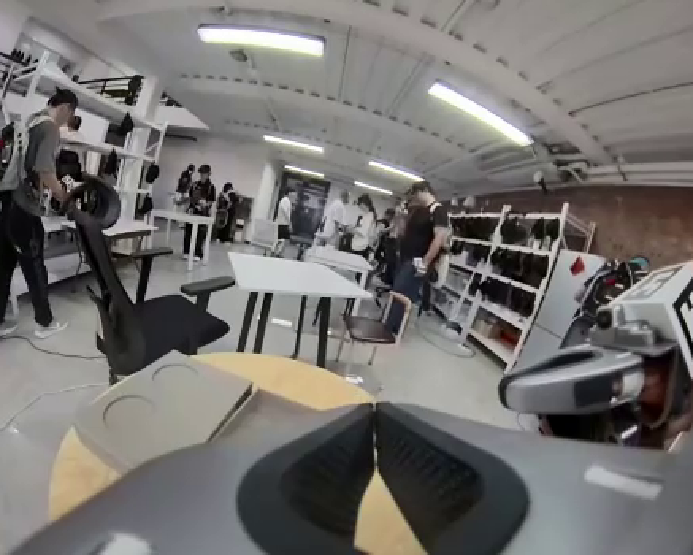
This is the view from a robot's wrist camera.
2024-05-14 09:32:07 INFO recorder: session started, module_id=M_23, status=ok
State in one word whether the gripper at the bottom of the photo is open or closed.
Closed

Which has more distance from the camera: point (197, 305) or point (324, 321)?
point (324, 321)

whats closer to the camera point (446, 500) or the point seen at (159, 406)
point (446, 500)

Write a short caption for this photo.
A gripper's view of a busy workshop with people, desks, chairs and storage shelves.

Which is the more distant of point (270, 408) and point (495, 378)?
point (495, 378)

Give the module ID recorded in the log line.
M_23

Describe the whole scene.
A wide-angle view shows a large indoor workspace with a white ceiling and long fluorescent lights. Several people stand among white tables, chairs and shelving racks filled with dark items. In the foreground, a dark gripper sits above a round wooden tabletop with a flat grey box on it.

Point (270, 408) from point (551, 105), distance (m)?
3.089

